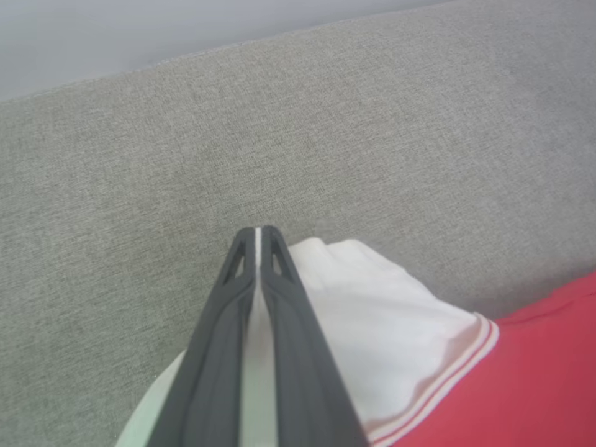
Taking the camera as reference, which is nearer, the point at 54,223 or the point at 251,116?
the point at 54,223

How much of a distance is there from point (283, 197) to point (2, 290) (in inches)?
6.09

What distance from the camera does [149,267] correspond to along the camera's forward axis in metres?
0.156

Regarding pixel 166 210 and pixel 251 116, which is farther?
pixel 251 116

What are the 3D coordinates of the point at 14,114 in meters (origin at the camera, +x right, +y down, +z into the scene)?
(-0.171, -0.066, 0.163)

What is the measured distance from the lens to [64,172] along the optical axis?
0.524 feet

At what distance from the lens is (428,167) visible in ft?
0.701

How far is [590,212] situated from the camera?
0.788 ft

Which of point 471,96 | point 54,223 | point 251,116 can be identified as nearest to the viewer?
point 54,223

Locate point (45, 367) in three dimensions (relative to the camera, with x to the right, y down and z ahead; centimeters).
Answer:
(-12.0, 6.9, 13.4)

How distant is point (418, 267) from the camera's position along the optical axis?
0.192 meters

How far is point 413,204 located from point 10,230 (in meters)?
0.234

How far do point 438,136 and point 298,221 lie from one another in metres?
0.124

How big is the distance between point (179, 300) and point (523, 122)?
0.284 metres

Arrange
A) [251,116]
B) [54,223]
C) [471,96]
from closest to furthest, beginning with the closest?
1. [54,223]
2. [251,116]
3. [471,96]

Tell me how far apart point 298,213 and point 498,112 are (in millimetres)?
188

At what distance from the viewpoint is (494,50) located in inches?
10.52

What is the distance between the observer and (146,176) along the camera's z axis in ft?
0.555

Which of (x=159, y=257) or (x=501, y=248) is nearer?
(x=159, y=257)

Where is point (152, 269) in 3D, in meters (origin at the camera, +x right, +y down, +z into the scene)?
(-0.077, 0.024, 0.156)

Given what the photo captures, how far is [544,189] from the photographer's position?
0.767 ft

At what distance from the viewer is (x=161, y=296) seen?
15.4 cm

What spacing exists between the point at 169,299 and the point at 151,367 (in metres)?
0.033
